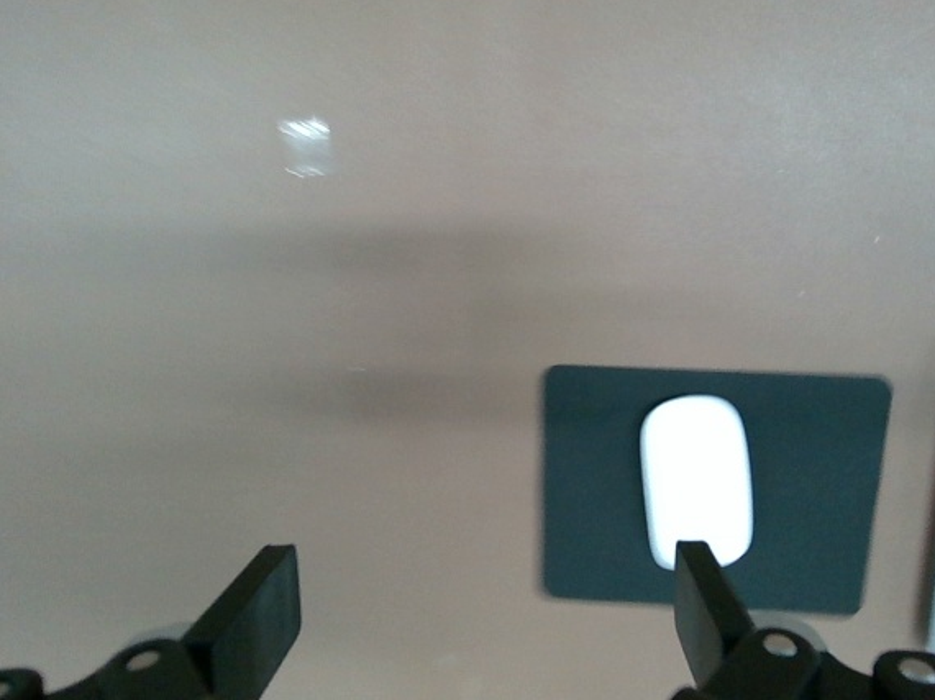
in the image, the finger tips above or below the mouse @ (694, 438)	Below
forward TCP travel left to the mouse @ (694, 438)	0.22 m
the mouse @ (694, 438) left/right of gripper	Right
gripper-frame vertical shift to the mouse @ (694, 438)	Down by 0.03 m
